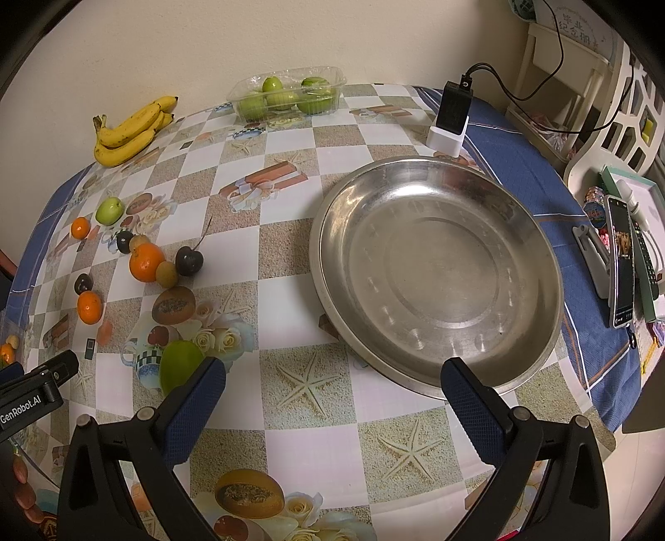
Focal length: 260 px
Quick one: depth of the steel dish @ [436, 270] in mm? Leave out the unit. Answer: 215
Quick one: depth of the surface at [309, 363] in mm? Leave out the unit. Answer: 185
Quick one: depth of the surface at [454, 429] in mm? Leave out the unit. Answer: 153
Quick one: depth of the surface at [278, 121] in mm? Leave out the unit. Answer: 343
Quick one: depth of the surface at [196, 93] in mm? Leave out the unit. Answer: 375
